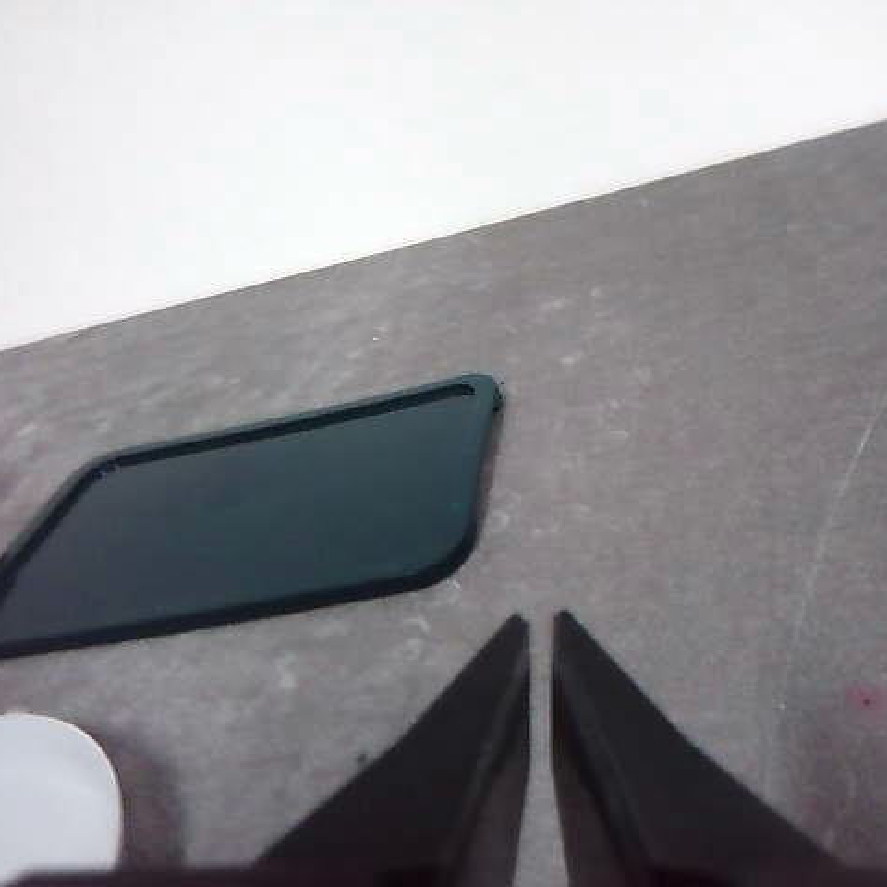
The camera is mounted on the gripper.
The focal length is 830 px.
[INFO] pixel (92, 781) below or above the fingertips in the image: below
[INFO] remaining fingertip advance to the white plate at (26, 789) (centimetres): 13
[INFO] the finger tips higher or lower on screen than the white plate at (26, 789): higher
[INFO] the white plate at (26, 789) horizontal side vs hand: left
